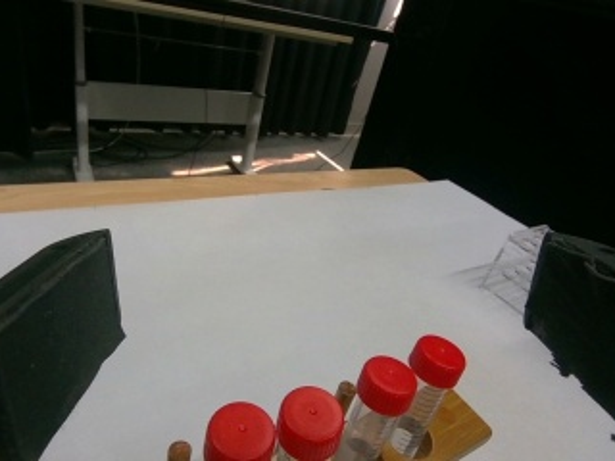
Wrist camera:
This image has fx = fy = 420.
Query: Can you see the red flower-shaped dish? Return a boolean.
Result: False
Query: Find a wooden rack and give the pixel. If something is missing from the image, reply "not visible".
Result: (454, 433)
